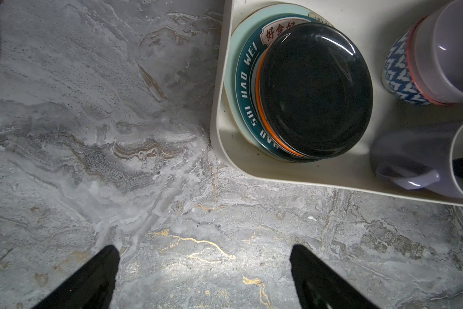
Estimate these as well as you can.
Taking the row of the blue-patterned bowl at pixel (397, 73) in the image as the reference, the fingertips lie below it.
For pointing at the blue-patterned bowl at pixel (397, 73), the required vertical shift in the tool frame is up.
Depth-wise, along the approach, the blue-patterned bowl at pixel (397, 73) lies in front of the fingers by 202 mm.
